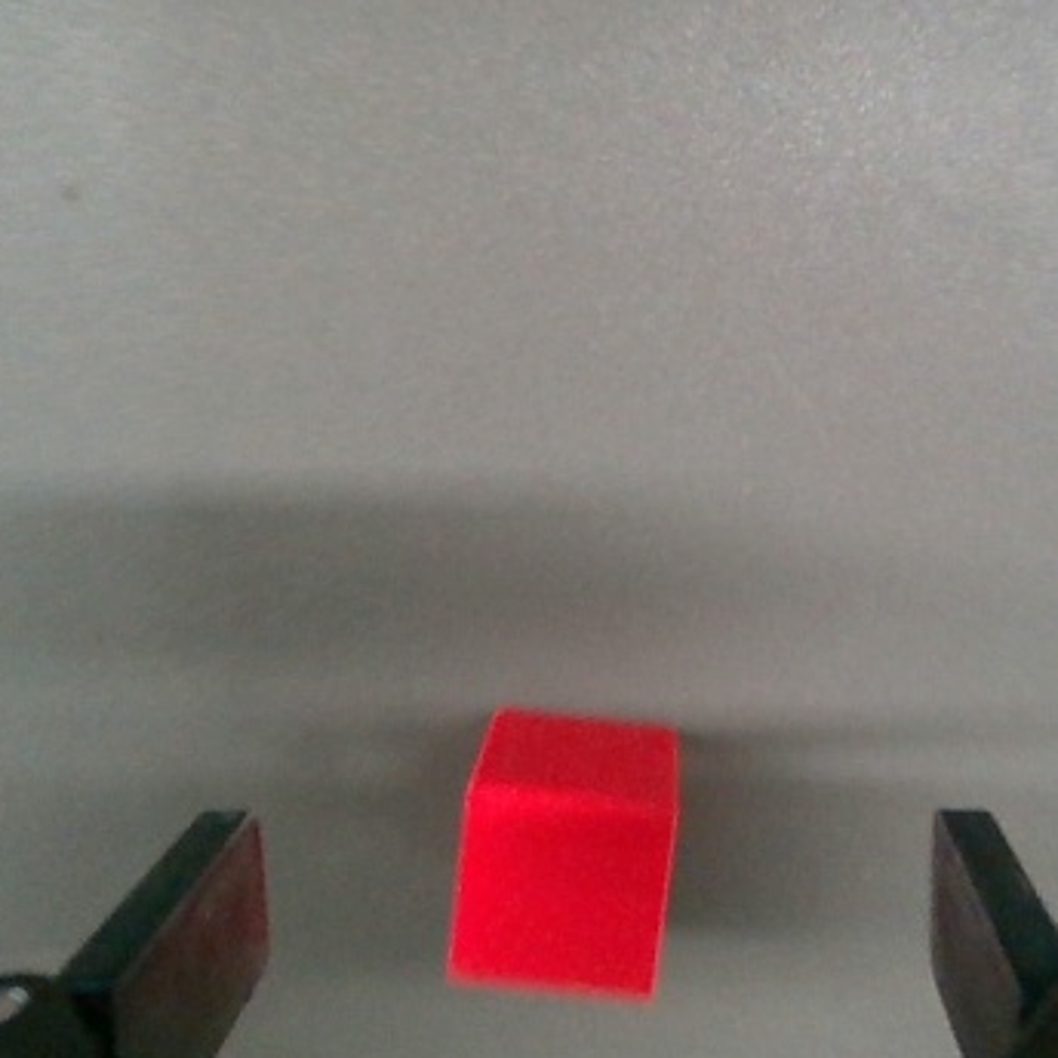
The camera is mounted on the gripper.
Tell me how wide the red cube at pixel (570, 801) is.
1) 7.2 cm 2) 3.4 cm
2
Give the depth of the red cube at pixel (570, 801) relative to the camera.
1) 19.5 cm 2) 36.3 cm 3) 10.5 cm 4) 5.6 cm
1
